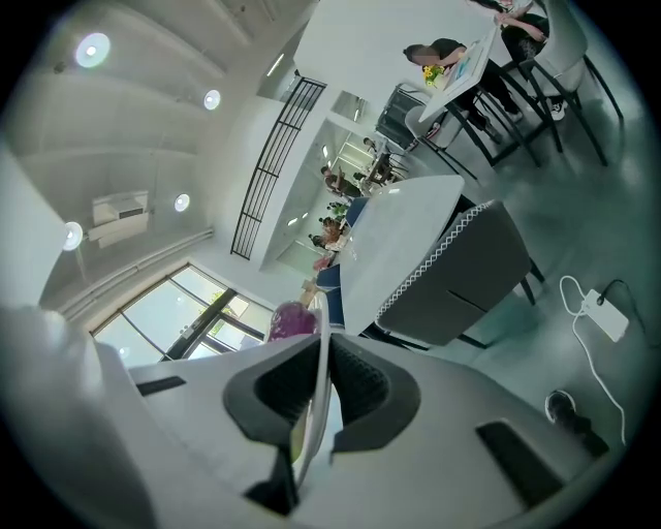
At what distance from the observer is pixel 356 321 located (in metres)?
0.532

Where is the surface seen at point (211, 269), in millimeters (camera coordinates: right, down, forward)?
(-3731, 271, 4232)

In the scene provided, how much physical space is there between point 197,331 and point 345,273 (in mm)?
3911

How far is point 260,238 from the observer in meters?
4.923

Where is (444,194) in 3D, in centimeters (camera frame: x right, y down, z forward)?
(32.6, -18.7, 36.5)

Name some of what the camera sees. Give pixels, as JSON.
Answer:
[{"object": "eggplant", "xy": [292, 322]}]

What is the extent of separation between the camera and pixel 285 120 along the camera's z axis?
3.523 meters

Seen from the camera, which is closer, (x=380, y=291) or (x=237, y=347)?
(x=380, y=291)

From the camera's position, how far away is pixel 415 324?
0.308 meters

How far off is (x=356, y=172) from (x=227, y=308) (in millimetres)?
7506

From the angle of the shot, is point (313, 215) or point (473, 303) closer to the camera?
point (473, 303)

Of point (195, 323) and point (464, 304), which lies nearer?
point (464, 304)

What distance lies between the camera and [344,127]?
11.261 ft

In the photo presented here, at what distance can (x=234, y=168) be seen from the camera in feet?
13.525

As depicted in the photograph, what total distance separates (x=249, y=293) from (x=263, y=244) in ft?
5.534

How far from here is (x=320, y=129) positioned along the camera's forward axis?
361.4 centimetres

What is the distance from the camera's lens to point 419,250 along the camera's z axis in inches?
15.17

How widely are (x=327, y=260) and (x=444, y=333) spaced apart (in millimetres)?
6395
